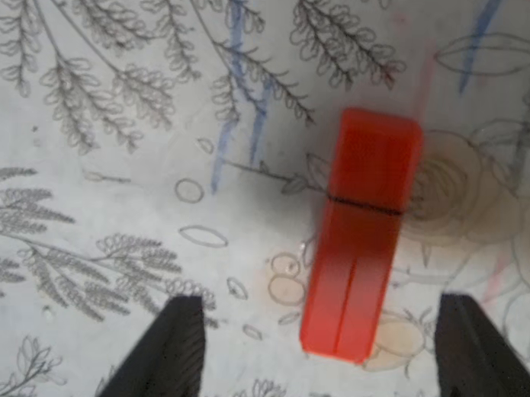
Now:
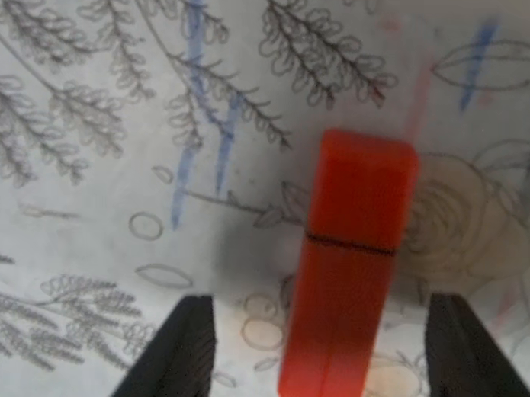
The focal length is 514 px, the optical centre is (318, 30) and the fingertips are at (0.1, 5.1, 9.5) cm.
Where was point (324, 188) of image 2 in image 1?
[342, 159]
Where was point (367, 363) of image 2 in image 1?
[377, 318]
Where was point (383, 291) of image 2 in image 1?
[391, 252]
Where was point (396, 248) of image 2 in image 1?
[403, 213]
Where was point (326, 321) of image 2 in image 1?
[342, 278]
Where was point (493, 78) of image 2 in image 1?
[487, 65]
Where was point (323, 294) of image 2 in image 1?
[339, 254]
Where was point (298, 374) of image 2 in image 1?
[317, 326]
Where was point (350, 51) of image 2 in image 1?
[366, 41]
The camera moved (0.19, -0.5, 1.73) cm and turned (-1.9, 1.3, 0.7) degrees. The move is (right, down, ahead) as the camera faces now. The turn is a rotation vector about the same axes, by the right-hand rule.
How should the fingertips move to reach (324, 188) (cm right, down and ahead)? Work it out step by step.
Match in image 1: (342, 159)
Lens distortion: small
With the camera's turn undone = (342, 159) rotated by (1.9, -1.3, -0.7) degrees = (332, 141)
Shift in y = 141 - 188 = -47 px
Pixels from centre = 141 - 30 = 111 px
Depth = (focal length * move down - pixels from centre * move ahead) / shift = (514 * (-0.5) - 111 * 1.73) / (-47) = (-257 - 192.03) / (-47) = -449.03 / (-47) = 9.6 cm
Right of the camera ≈ 0.1 cm
Down from the camera ≈ 2.7 cm
Offset = (right, down, depth) - fingertips = (0.1, 2.7, 9.6) - (0.1, 5.1, 9.5) = (0.0, -2.4, 0.1) cm
Between the fingers? no
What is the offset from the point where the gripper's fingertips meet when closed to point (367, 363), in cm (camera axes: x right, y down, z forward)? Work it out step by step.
Match in image 1: (377, 318)
Lens distortion: small
With the camera's turn undone = (377, 318) rotated by (1.9, -1.3, -0.7) degrees = (368, 295)
Shift in y = 295 - 363 = -68 px
Pixels from centre = 295 - 30 = 265 px
Depth = (focal length * move down - pixels from centre * move ahead) / shift = (514 * (-0.5) - 265 * 1.73) / (-68) = (-257 - 458.45) / (-68) = -715.45 / (-68) = 10.5 cm
Right of the camera ≈ 1.0 cm
Down from the camera ≈ 6.4 cm
Offset = (right, down, depth) - fingertips = (1.0, 6.4, 10.5) - (0.1, 5.1, 9.5) = (0.9, 1.3, 1.0) cm
Between the fingers? maybe
